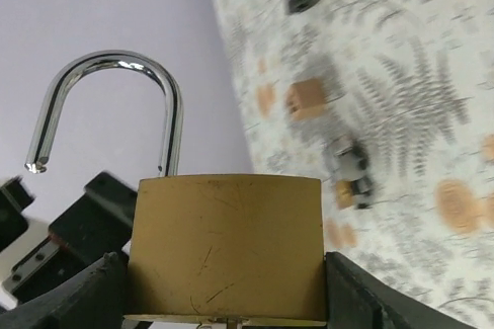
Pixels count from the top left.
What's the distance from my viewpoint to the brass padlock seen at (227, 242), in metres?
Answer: Around 0.129m
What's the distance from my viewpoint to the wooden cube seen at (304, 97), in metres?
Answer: Around 0.431m
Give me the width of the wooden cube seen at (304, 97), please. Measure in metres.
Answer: Around 0.039m
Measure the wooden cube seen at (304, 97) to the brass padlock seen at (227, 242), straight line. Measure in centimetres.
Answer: Around 33.3cm
